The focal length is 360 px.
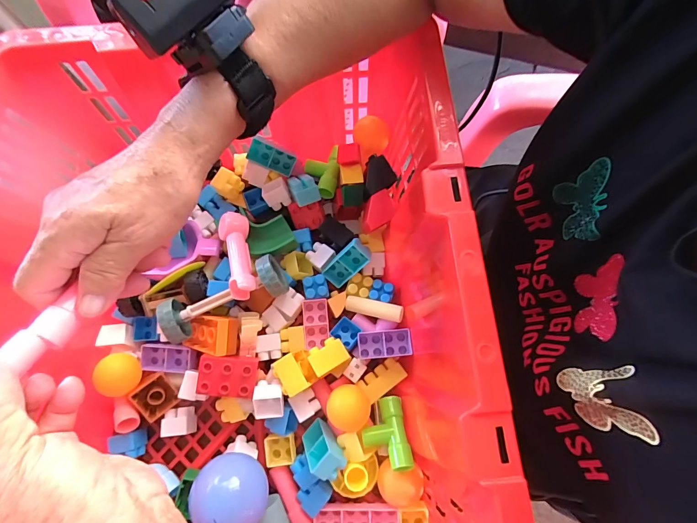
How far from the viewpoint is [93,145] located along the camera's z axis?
342mm

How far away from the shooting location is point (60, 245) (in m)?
0.18

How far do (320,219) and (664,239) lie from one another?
26.9 cm

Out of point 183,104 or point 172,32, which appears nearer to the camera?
point 172,32

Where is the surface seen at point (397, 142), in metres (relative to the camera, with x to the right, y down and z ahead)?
(0.046, -0.112, 0.342)

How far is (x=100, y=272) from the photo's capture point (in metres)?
0.20

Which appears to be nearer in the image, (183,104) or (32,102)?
(183,104)

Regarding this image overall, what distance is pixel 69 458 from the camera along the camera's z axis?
0.520ft

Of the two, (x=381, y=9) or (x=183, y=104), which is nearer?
(x=183, y=104)

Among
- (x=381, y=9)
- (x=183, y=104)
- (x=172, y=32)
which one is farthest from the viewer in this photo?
(x=381, y=9)

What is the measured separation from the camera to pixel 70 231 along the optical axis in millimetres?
183

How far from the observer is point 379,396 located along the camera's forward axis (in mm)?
328

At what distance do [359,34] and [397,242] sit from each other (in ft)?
0.60

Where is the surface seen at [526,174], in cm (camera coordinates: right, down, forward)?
(13.5, -6.6, 27.6)

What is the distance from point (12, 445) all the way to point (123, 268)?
89 mm

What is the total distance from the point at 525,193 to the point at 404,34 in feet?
0.48

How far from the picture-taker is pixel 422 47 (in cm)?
27.2

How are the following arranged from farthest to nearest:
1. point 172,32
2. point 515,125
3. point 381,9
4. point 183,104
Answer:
point 515,125, point 381,9, point 183,104, point 172,32

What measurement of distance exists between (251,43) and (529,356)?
0.29 meters

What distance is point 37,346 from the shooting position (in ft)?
0.61

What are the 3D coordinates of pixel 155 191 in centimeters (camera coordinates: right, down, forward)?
(-10.4, -3.8, 19.5)

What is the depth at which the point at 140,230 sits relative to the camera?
0.641 feet

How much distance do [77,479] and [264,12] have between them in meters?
0.26
